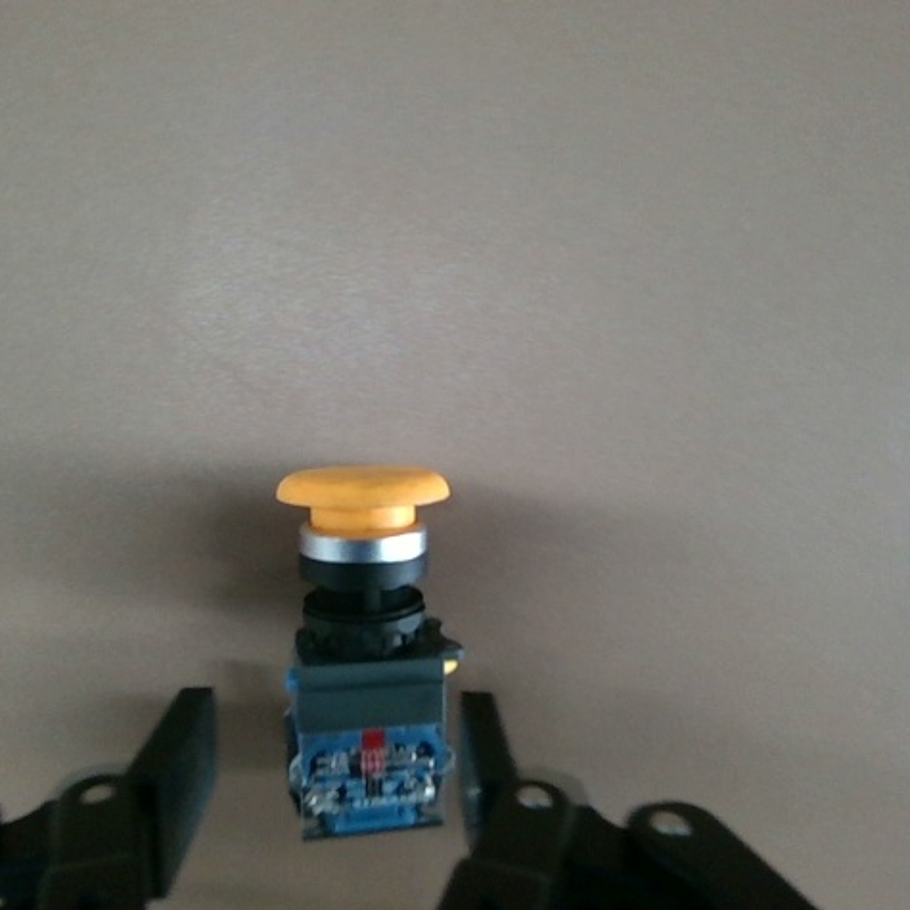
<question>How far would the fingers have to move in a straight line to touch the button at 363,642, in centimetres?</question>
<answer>From the end effector fingertips to the button at 363,642 it is 2.1 centimetres.</answer>
